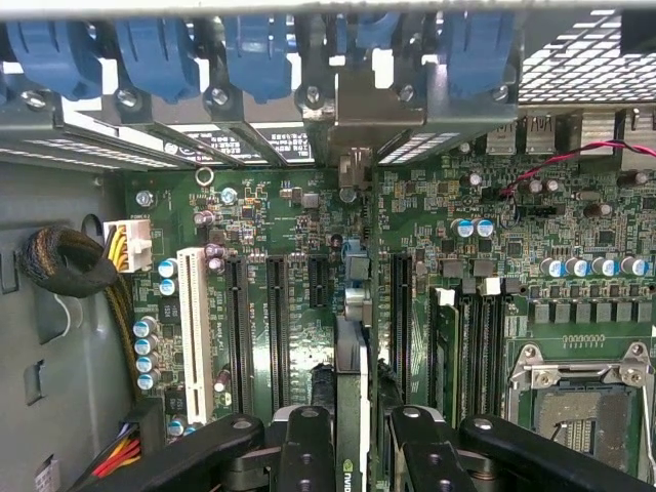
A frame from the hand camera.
In the actual world, the spot at (x=450, y=216) is how far from the gpu near (x=351, y=411), in m? Answer in JSON.
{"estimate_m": 0.108}

Find out if the blue retention clips near (x=154, y=51) is farther than 0.1 m from the camera
Answer in JSON.
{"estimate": false}

Which lies at the greater depth: the motherboard near (x=306, y=257) or the gpu near (x=351, y=411)? Answer in JSON.
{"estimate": "motherboard"}

What's the camera depth reading for the spot at (x=92, y=70), in m? Answer in JSON.
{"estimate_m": 0.080}

How far away from the viewer does the spot at (x=24, y=328) sit, in m? Answer in JSON.
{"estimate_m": 0.142}

Camera-to-spot at (x=288, y=227) range, in m? Answer in JSON.
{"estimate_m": 0.199}

The spot at (x=450, y=216): more than 0.1 m from the lens or not? Answer in JSON.
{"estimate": true}

What's the range from the camera to the spot at (x=78, y=372), in m? Answer in JSON.
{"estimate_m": 0.171}

